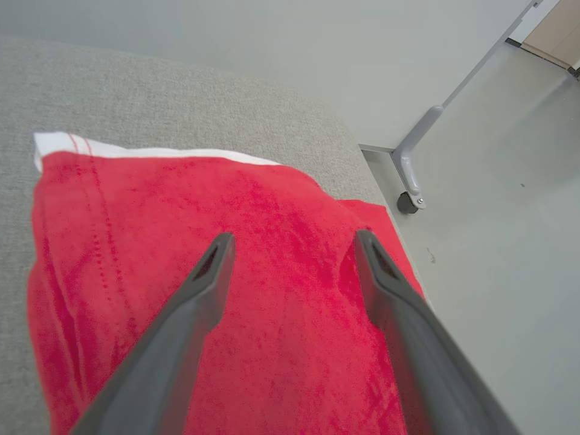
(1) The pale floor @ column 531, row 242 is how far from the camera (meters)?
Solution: Estimated at 1.068 m.
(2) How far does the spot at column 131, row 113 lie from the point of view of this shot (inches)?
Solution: Estimated at 8.9 in.
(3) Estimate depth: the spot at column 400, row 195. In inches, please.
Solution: About 35.6 in from the camera.
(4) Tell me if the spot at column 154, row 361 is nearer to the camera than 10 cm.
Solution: Yes
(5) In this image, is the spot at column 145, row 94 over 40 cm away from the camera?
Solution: No
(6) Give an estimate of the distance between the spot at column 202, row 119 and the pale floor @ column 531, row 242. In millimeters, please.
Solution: Best guess: 1253 mm.
